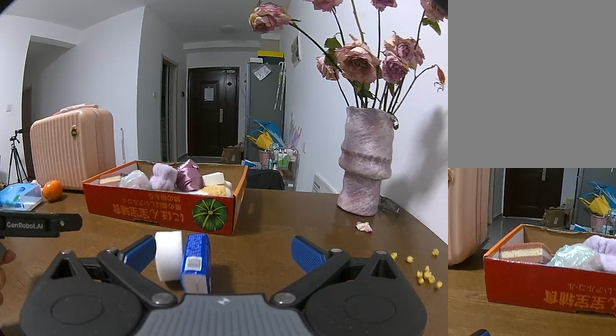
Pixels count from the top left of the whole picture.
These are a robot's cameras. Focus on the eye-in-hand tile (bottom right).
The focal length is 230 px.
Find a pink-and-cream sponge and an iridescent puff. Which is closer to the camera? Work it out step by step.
Pink-and-cream sponge: at (525, 253), depth ≈ 34.5 cm
Iridescent puff: at (576, 259), depth ≈ 30.6 cm
Comparison: 30.6 < 34.5
Closer to the camera: iridescent puff
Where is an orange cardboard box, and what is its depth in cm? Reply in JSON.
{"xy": [596, 297], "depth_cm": 31.0}
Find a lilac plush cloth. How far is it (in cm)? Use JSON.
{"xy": [607, 250], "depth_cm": 34.0}
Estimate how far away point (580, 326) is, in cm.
29.8
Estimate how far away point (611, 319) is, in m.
0.32
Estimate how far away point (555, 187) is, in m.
4.44
